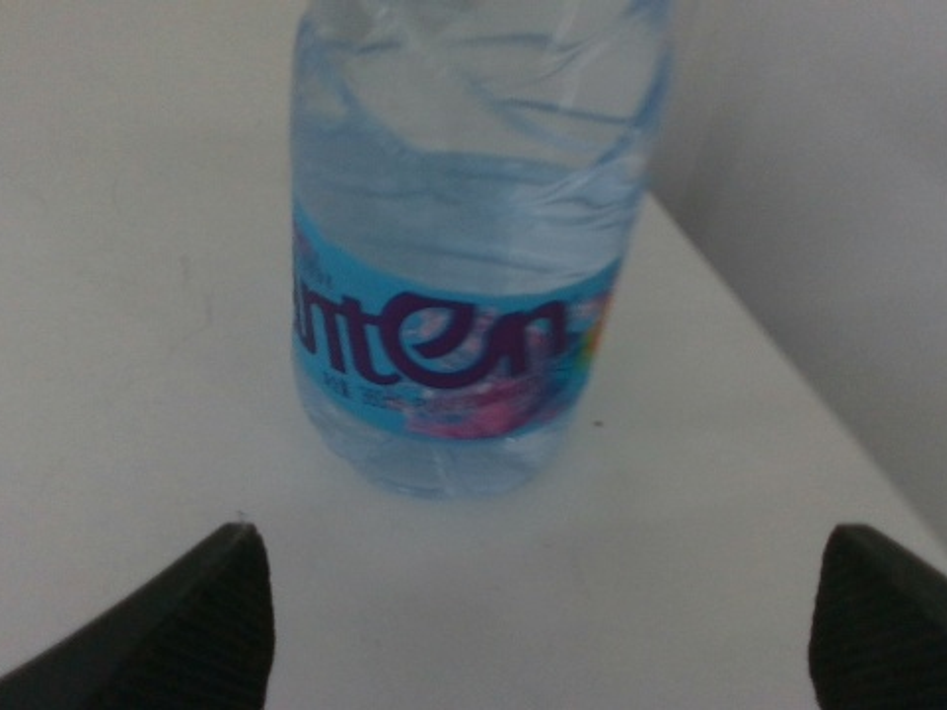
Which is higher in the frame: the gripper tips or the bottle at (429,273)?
the bottle at (429,273)

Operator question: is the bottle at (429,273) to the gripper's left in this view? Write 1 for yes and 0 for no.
1

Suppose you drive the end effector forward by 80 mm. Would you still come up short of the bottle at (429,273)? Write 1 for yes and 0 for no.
0

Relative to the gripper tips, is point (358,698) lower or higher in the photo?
lower

